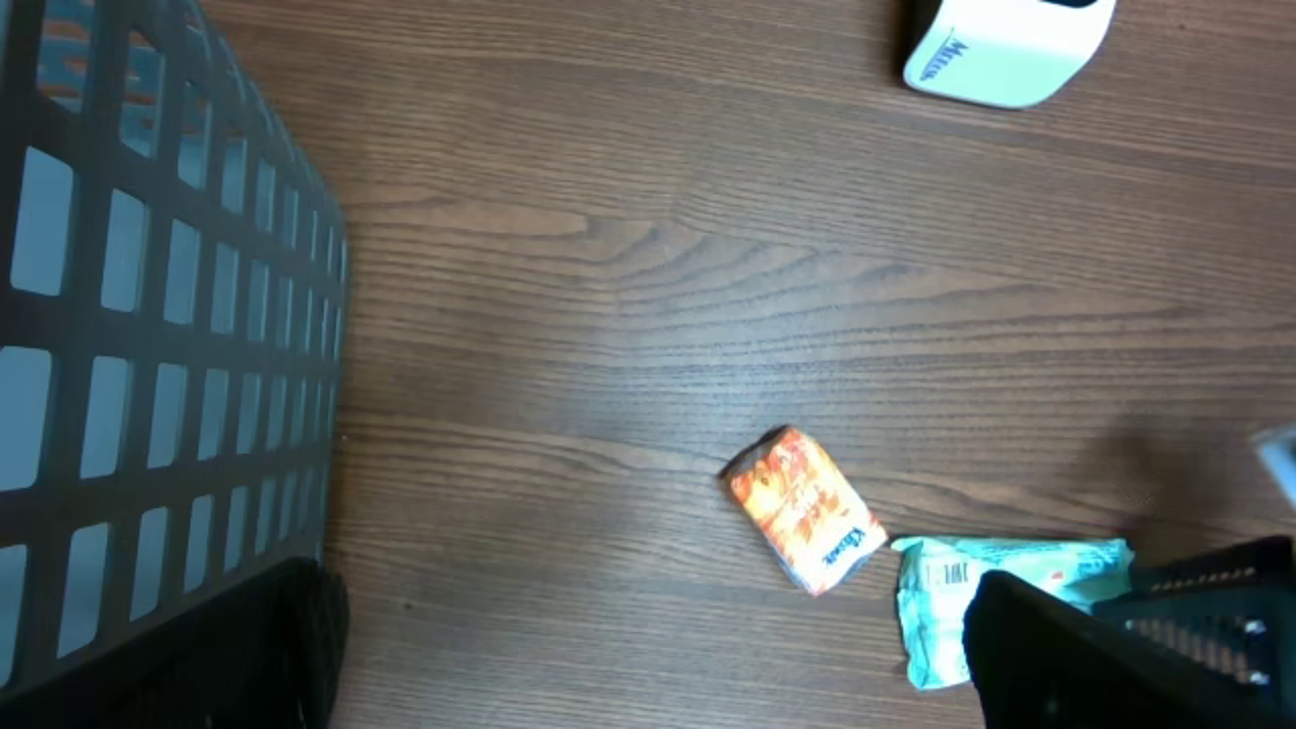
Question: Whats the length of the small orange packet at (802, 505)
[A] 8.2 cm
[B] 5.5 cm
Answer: [A]

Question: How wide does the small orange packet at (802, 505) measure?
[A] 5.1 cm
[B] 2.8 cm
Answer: [A]

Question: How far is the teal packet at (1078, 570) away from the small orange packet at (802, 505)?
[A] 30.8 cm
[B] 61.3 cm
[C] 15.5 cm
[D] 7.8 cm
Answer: [C]

